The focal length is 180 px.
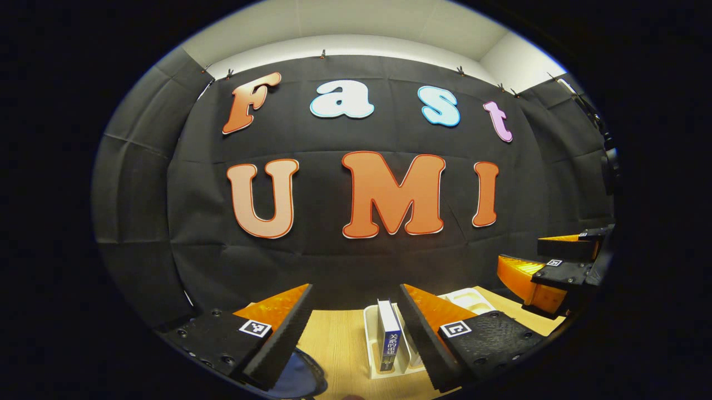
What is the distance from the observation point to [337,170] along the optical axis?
1.915 ft

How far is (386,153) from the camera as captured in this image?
590 millimetres

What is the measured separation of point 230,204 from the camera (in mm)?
575

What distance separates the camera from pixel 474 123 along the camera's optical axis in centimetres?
61.9

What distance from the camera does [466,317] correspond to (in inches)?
2.53

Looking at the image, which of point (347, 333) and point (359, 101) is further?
point (359, 101)

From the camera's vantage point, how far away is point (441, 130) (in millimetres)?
607

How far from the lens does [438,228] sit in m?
0.612

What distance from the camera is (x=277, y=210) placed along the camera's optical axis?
0.578 metres

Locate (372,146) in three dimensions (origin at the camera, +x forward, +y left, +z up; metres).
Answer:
(0.585, -0.060, 0.219)

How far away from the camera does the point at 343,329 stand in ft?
1.648

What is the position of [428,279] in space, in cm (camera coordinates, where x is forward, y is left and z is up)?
(62.1, -30.0, -35.4)

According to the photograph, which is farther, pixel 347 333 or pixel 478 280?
pixel 478 280

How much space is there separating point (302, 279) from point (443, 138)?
84.3cm

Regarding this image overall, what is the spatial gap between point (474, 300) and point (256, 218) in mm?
815

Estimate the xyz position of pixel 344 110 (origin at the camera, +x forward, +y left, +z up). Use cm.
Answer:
(57.7, 3.9, 38.9)

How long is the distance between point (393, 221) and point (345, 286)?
338mm

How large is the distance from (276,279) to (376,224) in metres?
0.472

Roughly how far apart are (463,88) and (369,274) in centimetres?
112.3

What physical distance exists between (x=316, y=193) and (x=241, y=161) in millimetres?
335
